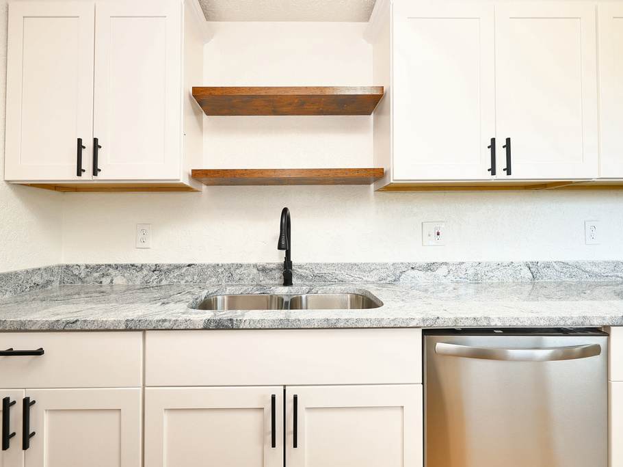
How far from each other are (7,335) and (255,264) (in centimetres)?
92

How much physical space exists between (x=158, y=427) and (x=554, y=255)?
6.07ft

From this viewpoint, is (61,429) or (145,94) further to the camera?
(145,94)

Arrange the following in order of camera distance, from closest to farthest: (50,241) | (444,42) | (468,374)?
(468,374) → (444,42) → (50,241)

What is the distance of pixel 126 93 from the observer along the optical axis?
1.42 metres

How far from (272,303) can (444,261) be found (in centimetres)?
86

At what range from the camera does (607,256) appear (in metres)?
1.73

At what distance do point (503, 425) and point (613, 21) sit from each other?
161 centimetres

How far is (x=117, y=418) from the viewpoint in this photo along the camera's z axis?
1.10 m

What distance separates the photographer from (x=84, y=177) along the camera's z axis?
55.8 inches

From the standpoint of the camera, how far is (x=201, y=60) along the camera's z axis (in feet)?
5.72

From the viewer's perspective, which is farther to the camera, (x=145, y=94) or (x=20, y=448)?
(x=145, y=94)

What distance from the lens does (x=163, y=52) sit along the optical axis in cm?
143

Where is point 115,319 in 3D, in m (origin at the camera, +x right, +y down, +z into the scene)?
(-0.58, 0.26, 1.08)

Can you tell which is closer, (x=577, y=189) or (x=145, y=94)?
(x=145, y=94)

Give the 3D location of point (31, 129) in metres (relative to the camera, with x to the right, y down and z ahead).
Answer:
(-1.08, -0.40, 1.42)

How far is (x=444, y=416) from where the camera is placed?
108 cm

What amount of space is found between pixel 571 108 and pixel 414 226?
0.79 metres

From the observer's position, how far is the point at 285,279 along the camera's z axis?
1652 millimetres

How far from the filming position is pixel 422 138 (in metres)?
1.41

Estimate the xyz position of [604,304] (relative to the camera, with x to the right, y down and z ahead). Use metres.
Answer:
(1.01, 0.24, 1.19)

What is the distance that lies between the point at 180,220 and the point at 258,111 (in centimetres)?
65

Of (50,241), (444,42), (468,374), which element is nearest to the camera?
(468,374)
